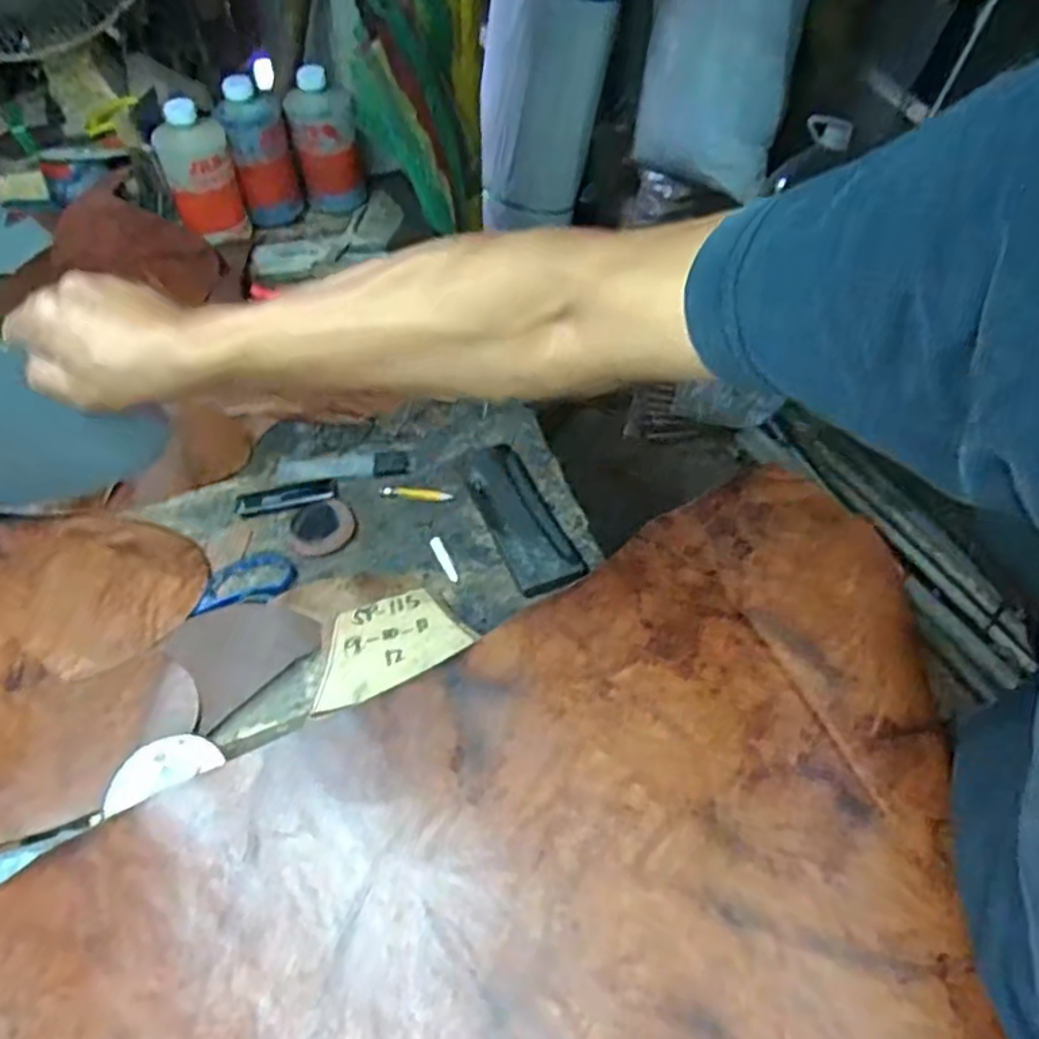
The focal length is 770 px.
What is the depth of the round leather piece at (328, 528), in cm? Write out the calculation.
Endpoints: (289, 528), (357, 528)
Actual size ≈ 5.6 cm
Size in pixels = 357 - 289 = 68 px
Depth = focal length * actual size / size in pixels = 770 * 5.6 / 68 = 63.4 cm
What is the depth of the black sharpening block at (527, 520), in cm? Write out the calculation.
Endpoints: (474, 453), (559, 588)
Actual size ≈ 13.0 cm
Size in pixels = sqrt((559 - 474)^2 + (588 - 453)^2) = 160 px
Depth = focal length * actual size / size in pixels = 770 * 13.0 / 160 = 62.6 cm
